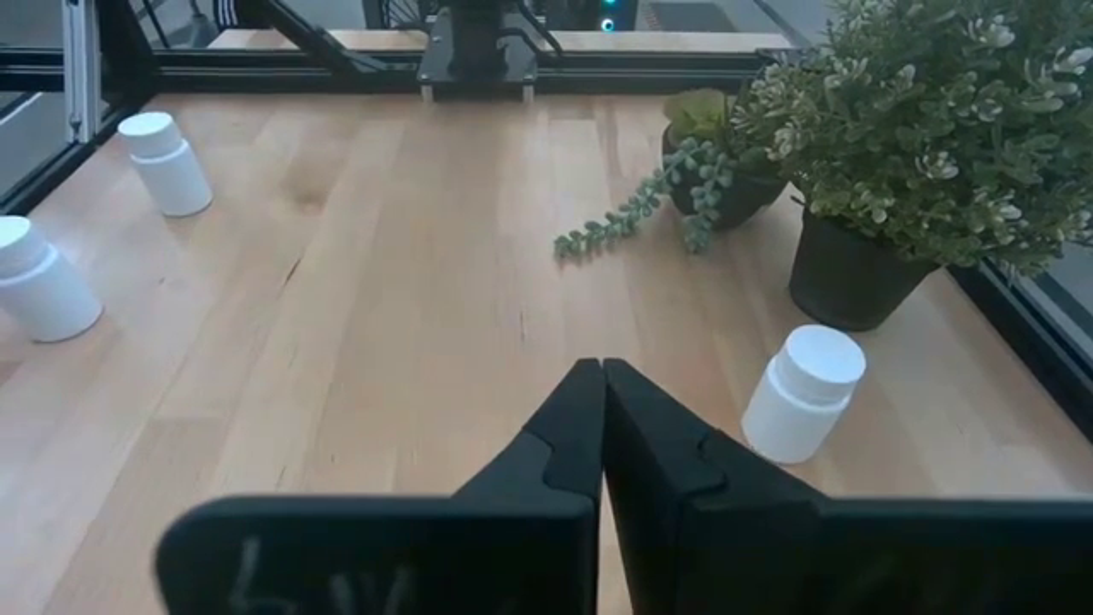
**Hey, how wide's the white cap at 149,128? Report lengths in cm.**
It's about 3 cm across.

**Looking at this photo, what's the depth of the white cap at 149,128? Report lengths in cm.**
40 cm.

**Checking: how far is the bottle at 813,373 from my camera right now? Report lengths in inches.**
I'd say 10 in.

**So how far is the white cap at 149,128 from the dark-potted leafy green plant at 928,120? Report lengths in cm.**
Roughly 48 cm in a straight line.

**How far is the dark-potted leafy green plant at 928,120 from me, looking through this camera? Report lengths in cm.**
23 cm from the camera.

